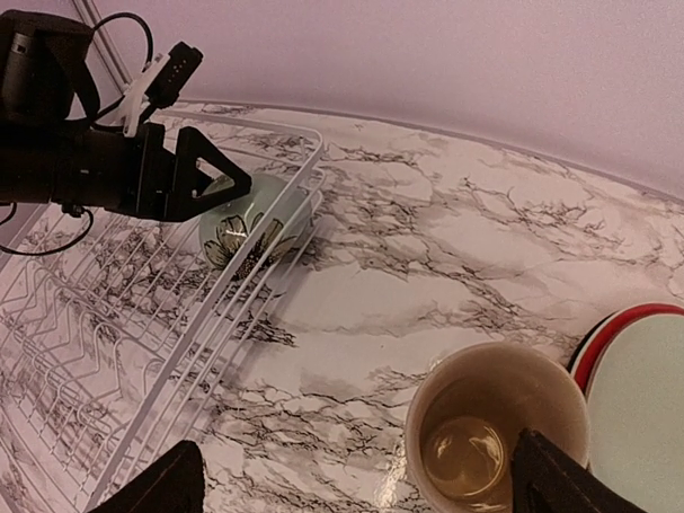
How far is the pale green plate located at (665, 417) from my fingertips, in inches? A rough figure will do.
The gap is 12 inches.
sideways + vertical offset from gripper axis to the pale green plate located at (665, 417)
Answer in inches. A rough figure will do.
To line the gripper up with the pale green plate located at (665, 417) in its own frame, it should move 10 inches to the right and 5 inches down.
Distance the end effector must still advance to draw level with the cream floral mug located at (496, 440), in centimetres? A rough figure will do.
The cream floral mug located at (496, 440): 12 centimetres.
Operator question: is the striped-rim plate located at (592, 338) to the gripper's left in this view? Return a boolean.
False
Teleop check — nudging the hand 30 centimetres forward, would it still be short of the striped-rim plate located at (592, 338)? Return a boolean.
False
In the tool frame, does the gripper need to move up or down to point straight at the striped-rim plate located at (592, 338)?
Move down.
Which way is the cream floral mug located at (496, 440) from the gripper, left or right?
Right, no doubt.
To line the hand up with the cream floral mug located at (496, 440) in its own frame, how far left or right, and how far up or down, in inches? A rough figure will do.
Move the gripper 4 inches to the right and 6 inches down.
